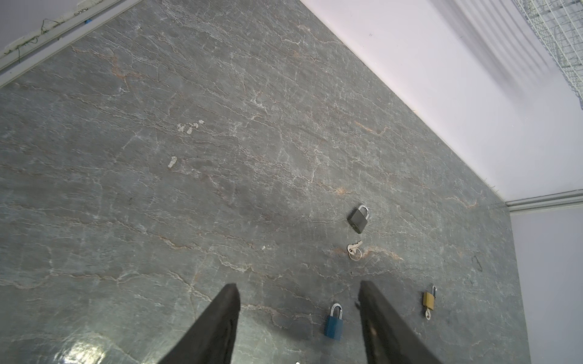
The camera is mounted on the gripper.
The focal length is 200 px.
<question>Which direction, left or right, is a sideways-moving arm going if it passes over the blue padlock located at (332, 331) before the brass padlock located at (430, 294)?</question>
<answer>right</answer>
<question>After giving the photo a quarter turn to the right, is the gripper below or above the black padlock located at (357, 219)?</question>
<answer>above</answer>
<question>If the arm is centered on the brass padlock located at (430, 294) and needs to be centered on the blue padlock located at (332, 331), does it move left or right in the camera view?</question>
<answer>left</answer>
